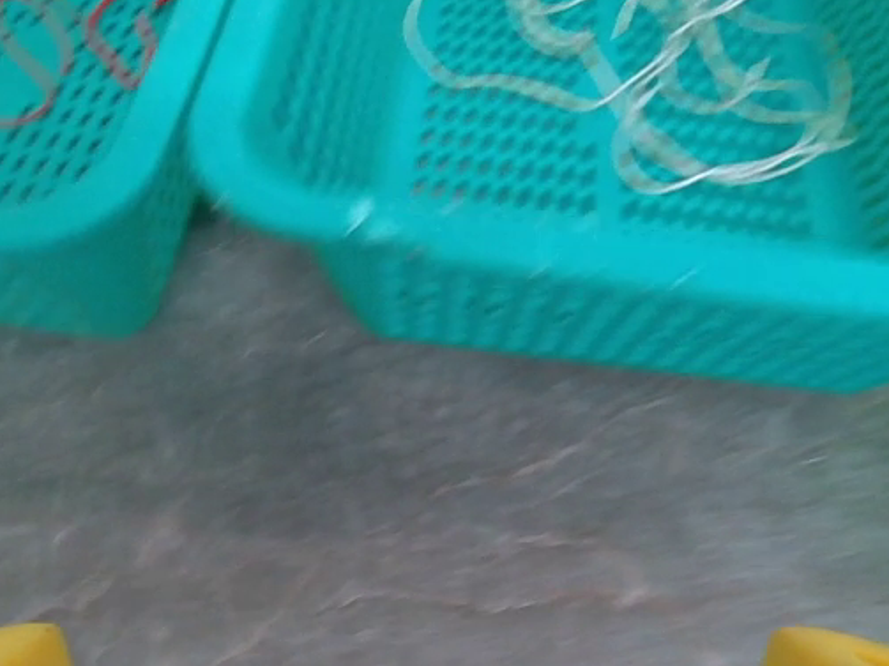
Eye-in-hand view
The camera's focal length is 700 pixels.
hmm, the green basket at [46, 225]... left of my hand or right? left
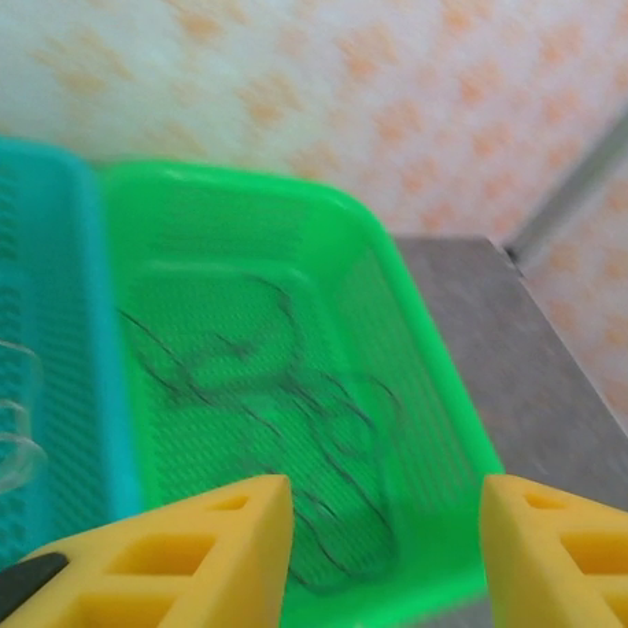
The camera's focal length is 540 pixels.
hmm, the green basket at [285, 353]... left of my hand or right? left
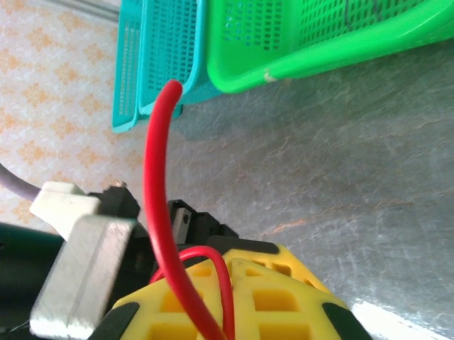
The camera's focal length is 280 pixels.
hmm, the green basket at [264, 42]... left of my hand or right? right
